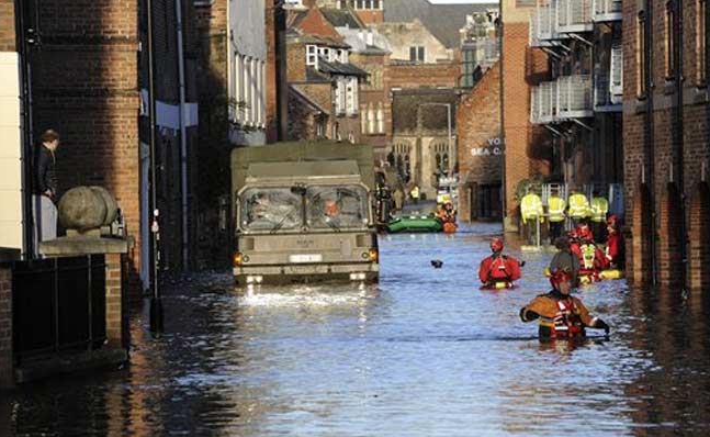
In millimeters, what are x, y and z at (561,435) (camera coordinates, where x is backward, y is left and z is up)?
(-16344, -1473, -1547)

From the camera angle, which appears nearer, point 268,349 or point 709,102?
point 268,349

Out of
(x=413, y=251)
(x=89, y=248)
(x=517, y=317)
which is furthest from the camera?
(x=413, y=251)

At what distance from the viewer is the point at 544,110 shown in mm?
78377

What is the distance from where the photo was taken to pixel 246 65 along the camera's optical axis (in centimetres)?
7331

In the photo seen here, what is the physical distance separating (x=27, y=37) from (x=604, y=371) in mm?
11011

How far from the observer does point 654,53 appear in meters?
42.3

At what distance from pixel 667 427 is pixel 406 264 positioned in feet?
123

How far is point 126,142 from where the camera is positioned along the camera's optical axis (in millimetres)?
37343

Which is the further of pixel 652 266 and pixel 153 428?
pixel 652 266

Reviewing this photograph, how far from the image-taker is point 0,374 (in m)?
20.2

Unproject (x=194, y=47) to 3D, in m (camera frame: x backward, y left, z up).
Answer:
(-57.75, 4.04, 4.30)

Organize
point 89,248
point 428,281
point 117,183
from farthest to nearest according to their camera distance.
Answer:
point 428,281 → point 117,183 → point 89,248

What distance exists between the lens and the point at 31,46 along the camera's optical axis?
31.2 m

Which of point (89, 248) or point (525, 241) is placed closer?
point (89, 248)

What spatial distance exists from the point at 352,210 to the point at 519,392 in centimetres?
2216

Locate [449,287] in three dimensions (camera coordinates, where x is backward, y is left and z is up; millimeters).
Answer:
(-41625, -1716, -1247)

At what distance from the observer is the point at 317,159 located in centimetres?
4359

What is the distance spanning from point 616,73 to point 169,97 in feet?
38.4

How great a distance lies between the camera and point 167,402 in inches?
760

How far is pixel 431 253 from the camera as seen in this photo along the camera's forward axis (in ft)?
207

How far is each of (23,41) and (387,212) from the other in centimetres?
1925

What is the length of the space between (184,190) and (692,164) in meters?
18.0
